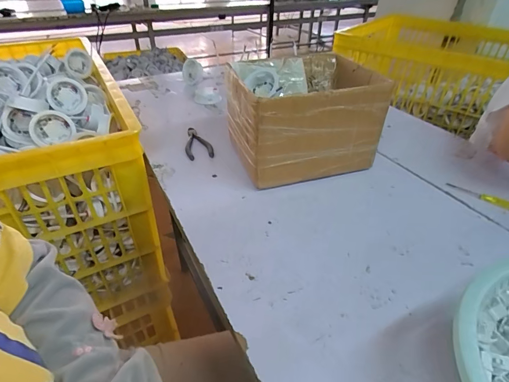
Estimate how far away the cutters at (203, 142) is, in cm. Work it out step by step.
Endpoints: (191, 127), (191, 161)
True span ≈ 6.9 cm
Apparent span = 161 − 127 = 34 px
Focal length ≈ 320 px
Distance = focal length × true span / apparent span = 320 × 6.9 / 34 = 64.9 cm
